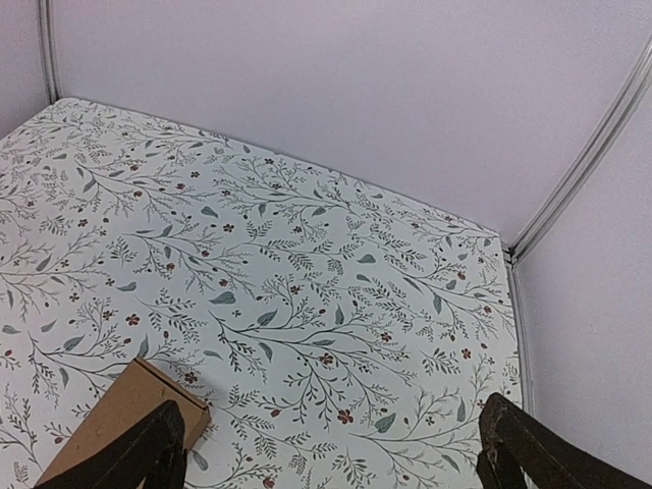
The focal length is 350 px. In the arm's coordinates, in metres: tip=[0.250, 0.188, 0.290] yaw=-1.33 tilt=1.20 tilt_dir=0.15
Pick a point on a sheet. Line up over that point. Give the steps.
Sheet: at (333, 310)
Where the gripper would land: (267, 480)
Offset right in the image ≈ 0.074 m
Offset up in the image ≈ 0.224 m
Image right, in the arm's axes = (cos(yaw), sin(yaw)) = (cos(-1.33), sin(-1.33)) = (0.238, -0.971)
Image up, in the arm's axes = (-sin(yaw), cos(yaw)) = (0.971, 0.238)
Move = offset right · image right + offset up · image up = 0.074 · (0.238, -0.971) + 0.224 · (0.971, 0.238) = (0.235, -0.019) m
Goal = tip + move = (0.250, 0.188) + (0.235, -0.019) = (0.485, 0.169) m
Length of the move = √(0.235² + (-0.019)²) = 0.236 m
Already lined up (within 0.02 m)? 0.236 ≥ 0.02, so no
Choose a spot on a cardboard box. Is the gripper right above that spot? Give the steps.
Cardboard box: at (141, 387)
Where the gripper would land: (267, 480)
Offset right in the image ≈ -0.131 m
Offset up in the image ≈ 0.067 m
Image right, in the arm's axes = (cos(yaw), sin(yaw)) = (cos(-1.33), sin(-1.33)) = (0.238, -0.971)
Image up, in the arm's axes = (-sin(yaw), cos(yaw)) = (0.971, 0.238)
Move = offset right · image right + offset up · image up = -0.131 · (0.238, -0.971) + 0.067 · (0.971, 0.238) = (0.034, 0.143) m
Goal = tip + move = (0.250, 0.188) + (0.034, 0.143) = (0.284, 0.331) m
Length of the move = √(0.034² + 0.143²) = 0.147 m
Lined up (within 0.02 m)? 0.147 ≥ 0.02, so no
